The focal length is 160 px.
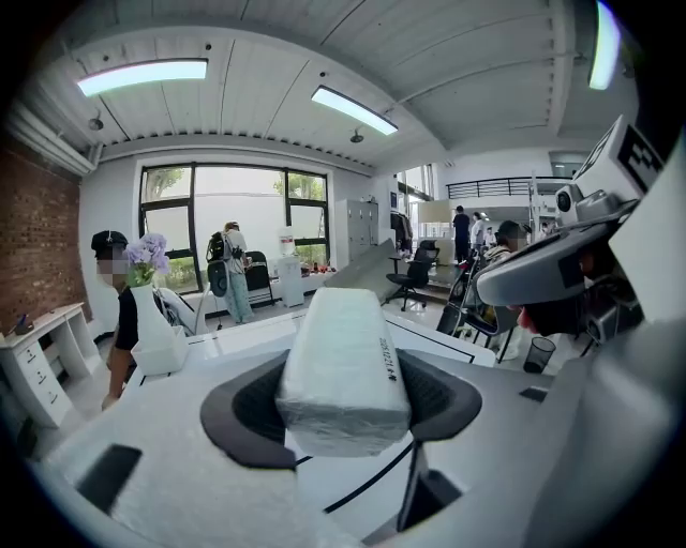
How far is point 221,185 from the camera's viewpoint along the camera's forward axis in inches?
87.22

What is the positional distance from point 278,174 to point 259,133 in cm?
89.4

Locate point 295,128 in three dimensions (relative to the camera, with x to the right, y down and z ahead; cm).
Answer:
(-73.0, -222.1, 199.0)

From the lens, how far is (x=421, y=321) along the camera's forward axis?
75.94 inches

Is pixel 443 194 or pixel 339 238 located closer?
pixel 339 238

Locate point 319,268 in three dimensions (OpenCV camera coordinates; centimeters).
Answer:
(-47.3, -5.8, 342.1)

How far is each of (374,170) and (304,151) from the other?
73.29 inches

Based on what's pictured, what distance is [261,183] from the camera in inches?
103.38

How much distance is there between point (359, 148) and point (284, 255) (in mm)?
2511

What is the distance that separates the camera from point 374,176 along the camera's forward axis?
3662mm

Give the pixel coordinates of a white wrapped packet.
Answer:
(341,364)

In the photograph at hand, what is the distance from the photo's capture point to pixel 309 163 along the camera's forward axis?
2.796 m

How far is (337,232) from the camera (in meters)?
3.276

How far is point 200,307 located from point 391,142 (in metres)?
3.566

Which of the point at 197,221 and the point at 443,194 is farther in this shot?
the point at 443,194

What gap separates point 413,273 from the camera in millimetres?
2545

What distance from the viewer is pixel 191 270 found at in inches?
82.63

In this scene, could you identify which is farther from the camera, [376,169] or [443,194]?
[443,194]
